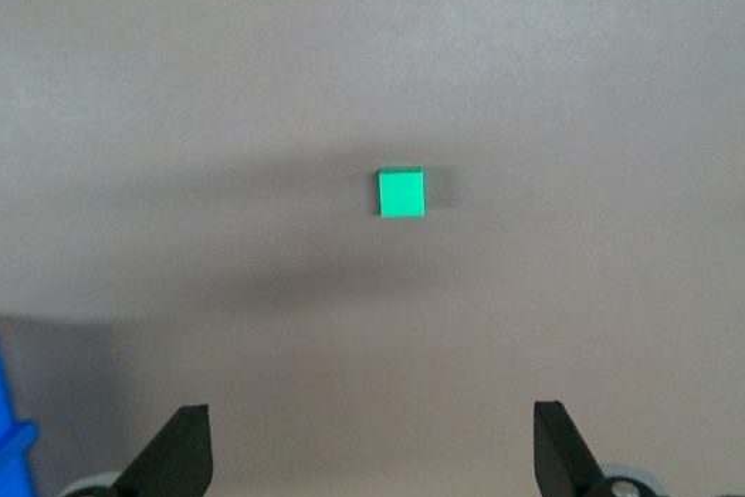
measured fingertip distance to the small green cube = 11.5 in.
